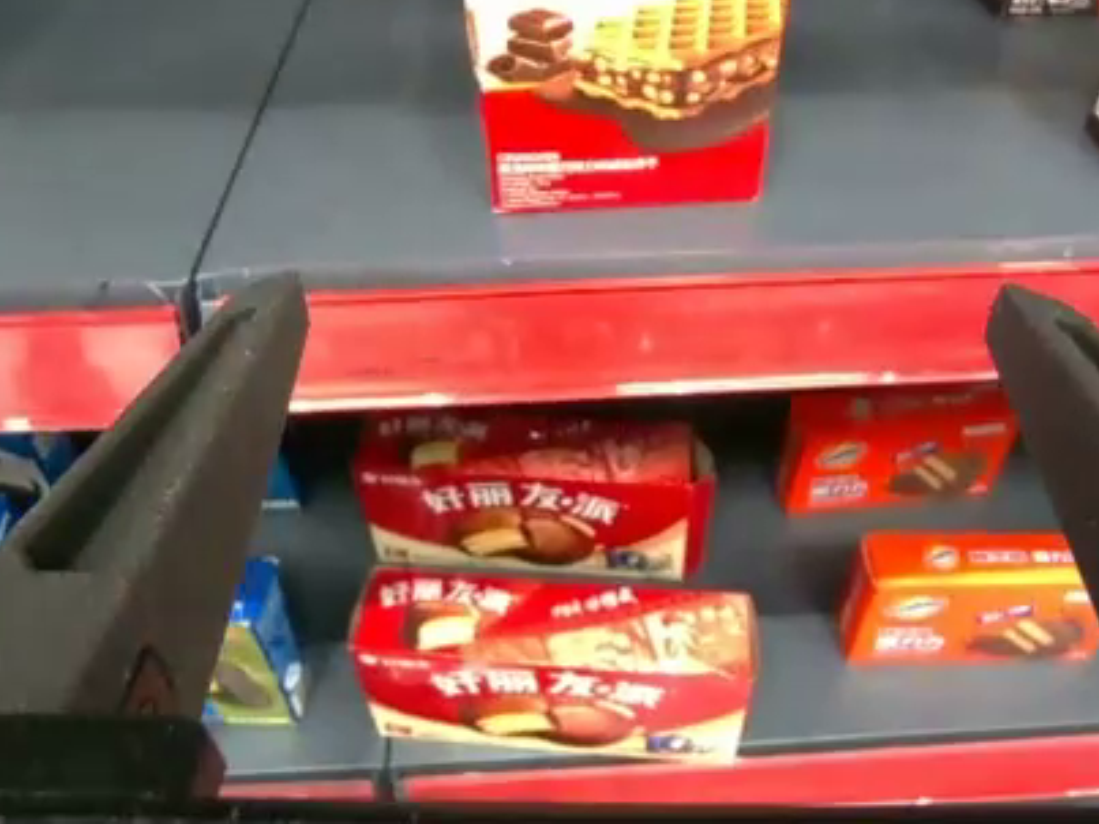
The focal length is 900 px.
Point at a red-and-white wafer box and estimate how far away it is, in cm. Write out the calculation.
Pixel: (623, 20)
Edges: (467, 27), (784, 27)
Apparent size = 784 − 467 = 317 px
True size ≈ 9.7 cm
Depth = focal length × true size / apparent size = 900 × 9.7 / 317 = 27.5 cm
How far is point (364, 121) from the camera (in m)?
0.363
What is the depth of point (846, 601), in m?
0.597
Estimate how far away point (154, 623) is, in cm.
8.1
